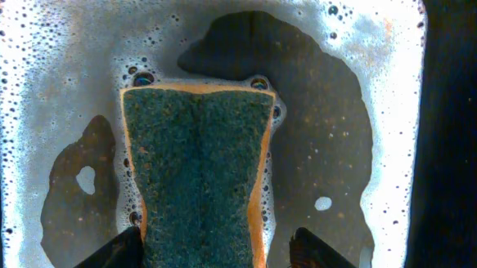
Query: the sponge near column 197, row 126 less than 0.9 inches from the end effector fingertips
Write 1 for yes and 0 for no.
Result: 0
